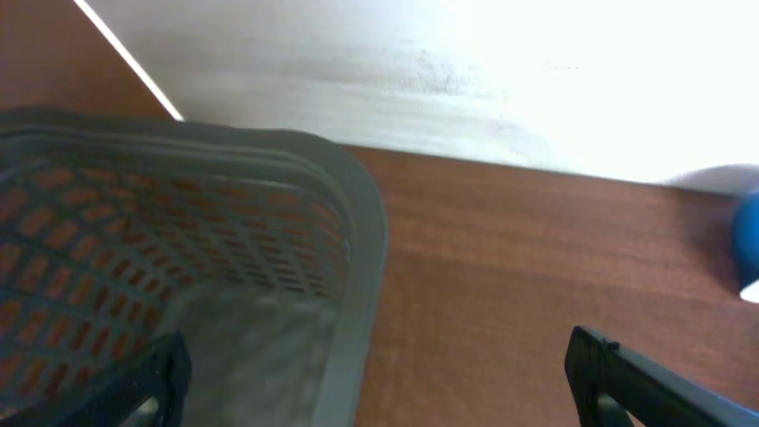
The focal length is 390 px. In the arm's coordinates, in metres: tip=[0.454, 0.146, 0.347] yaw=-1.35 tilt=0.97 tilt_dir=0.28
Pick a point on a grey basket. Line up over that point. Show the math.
Grey basket: pixel (202, 229)
Where the gripper would land: (406, 410)
Offset right in the picture ≈ -0.167 m
Offset up in the picture ≈ 0.131 m
Picture right, in the arm's axes = (cos(yaw), sin(yaw)) = (cos(-1.35), sin(-1.35)) = (0.219, -0.976)
Picture up, in the arm's axes = (-sin(yaw), cos(yaw)) = (0.976, 0.219)
Move = offset right × picture right + offset up × picture up = -0.167 × (0.219, -0.976) + 0.131 × (0.976, 0.219) = (0.091, 0.192) m
New position = tip + move = (0.454, 0.146) + (0.091, 0.192) = (0.545, 0.338) m
Distance to move = √(0.091² + 0.192²) = 0.212 m
Lined up to begin with (within 0.02 m)? 0.212 ≥ 0.02, so no
